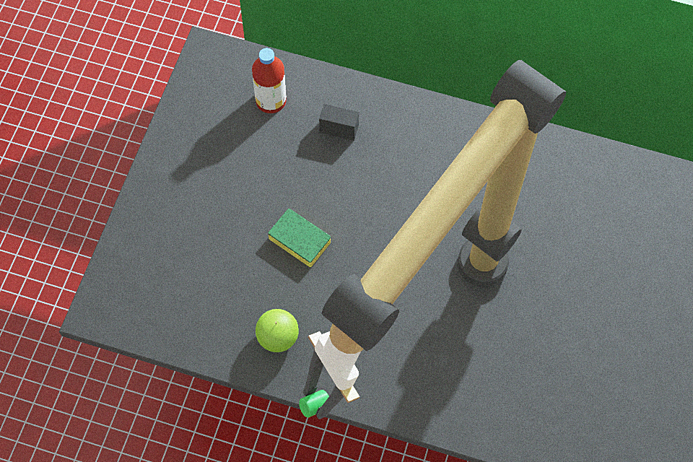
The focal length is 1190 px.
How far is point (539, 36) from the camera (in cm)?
276.5
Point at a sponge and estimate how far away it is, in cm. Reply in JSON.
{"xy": [299, 237], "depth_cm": 239.8}
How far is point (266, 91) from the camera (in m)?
2.467
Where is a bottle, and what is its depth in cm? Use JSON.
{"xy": [268, 82], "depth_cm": 243.6}
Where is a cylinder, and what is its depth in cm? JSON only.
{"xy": [312, 403], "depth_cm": 194.0}
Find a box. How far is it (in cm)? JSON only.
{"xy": [338, 122], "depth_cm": 247.4}
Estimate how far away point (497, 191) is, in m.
2.041
